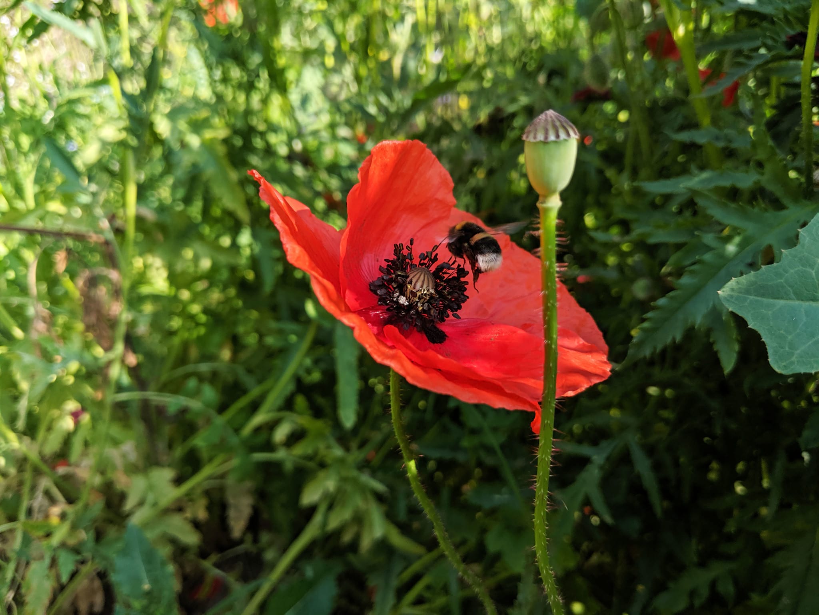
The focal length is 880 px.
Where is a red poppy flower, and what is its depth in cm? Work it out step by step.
Location: (437, 291)
Opposite edges: (250, 171), (577, 392)
Apparent span = sqrt((577 - 250)**2 + (392 - 171)**2) = 395 px
Actual span ~ 9.0 cm
Depth = focal length * actual span / apparent span = 880 * 9.0 / 395 = 20.1 cm
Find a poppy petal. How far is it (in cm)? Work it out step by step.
Location: (390, 212)
Opposite edges: (346, 300), (426, 146)
Apparent span = sqrt((426 - 346)**2 + (300 - 146)**2) = 174 px
Actual span ~ 4.0 cm
Depth = focal length * actual span / apparent span = 880 * 4.0 / 174 = 20.2 cm
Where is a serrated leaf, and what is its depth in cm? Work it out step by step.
Location: (711, 280)
Opposite edges: (626, 357), (806, 203)
Apparent span = sqrt((806 - 626)**2 + (357 - 203)**2) = 237 px
Actual span ~ 5.2 cm
Depth = focal length * actual span / apparent span = 880 * 5.2 / 237 = 19.3 cm
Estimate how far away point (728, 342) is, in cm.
19.3
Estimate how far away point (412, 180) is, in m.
0.203
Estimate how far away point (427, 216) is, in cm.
21.2
